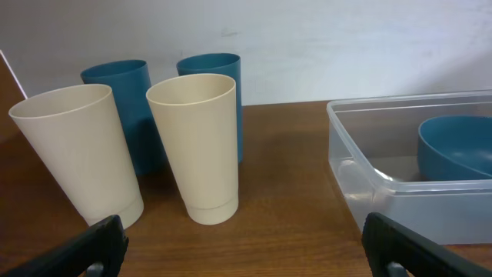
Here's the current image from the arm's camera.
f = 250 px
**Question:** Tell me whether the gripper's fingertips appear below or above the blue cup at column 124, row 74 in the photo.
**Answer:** In the photo, the gripper's fingertips are below the blue cup at column 124, row 74.

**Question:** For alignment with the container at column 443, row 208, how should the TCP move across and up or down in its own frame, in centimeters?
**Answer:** Shift 18 centimeters to the right and 8 centimeters down.

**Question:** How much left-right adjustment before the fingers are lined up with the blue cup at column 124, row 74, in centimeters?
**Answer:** My estimate is 16 centimeters to the left.

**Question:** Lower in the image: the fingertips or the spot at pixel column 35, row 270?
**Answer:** The spot at pixel column 35, row 270 is lower in the image.

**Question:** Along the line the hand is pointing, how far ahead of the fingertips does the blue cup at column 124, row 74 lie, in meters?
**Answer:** Estimated 0.26 meters.

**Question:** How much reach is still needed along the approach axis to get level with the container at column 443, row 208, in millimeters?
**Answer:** Roughly 104 millimeters ahead of the tips.

